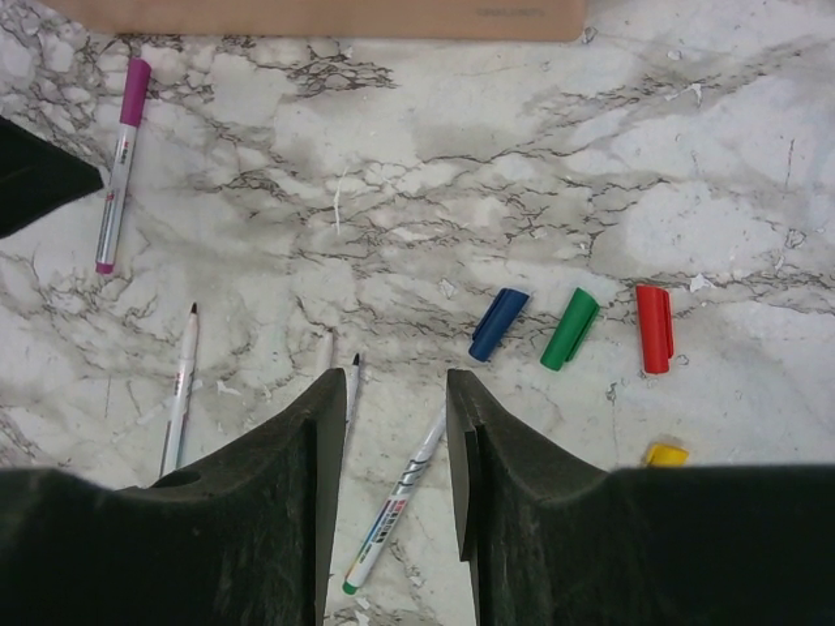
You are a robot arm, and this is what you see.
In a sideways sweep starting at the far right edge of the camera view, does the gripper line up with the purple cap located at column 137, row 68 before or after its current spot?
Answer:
after
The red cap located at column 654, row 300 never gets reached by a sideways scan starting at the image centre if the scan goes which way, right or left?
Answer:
left
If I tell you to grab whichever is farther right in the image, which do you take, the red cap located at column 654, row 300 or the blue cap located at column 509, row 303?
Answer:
the red cap
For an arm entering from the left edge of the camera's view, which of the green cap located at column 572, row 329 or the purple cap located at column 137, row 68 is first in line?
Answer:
the purple cap
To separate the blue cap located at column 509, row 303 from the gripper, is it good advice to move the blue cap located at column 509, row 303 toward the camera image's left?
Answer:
no
